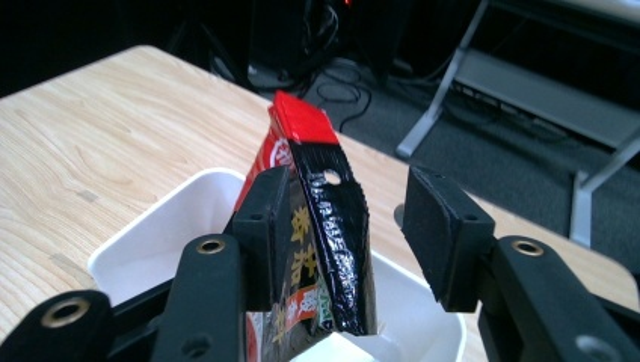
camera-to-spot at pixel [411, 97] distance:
1.80 m
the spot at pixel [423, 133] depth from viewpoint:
1.55 m
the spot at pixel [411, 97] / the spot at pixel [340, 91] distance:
0.40 m
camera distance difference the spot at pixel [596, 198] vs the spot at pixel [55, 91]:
0.99 m
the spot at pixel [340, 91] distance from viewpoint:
1.74 m
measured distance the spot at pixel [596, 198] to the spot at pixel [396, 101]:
1.02 m
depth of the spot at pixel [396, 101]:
1.75 m
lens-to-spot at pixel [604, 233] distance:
1.32 m
